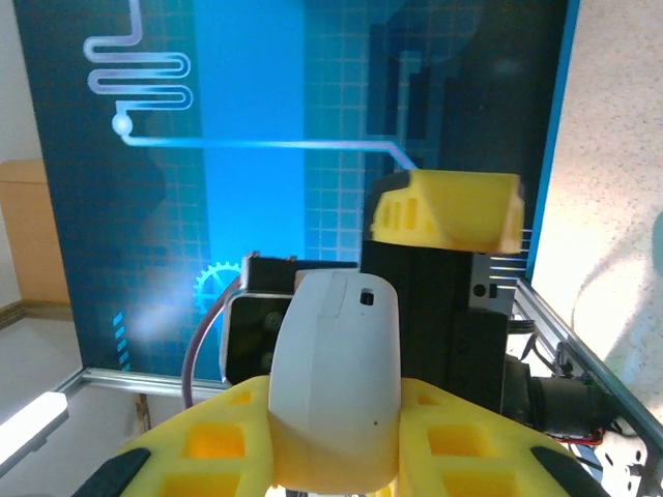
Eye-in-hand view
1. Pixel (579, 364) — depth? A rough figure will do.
48 centimeters
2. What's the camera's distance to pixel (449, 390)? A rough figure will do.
18 centimeters
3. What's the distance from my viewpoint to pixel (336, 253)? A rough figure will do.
78 centimeters
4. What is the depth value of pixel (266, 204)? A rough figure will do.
77 centimeters
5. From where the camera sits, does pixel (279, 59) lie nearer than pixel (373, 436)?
nope
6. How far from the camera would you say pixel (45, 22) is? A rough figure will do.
71 centimeters
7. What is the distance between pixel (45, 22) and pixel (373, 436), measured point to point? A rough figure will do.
93 centimeters
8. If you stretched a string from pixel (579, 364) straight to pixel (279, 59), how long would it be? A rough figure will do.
64 centimeters
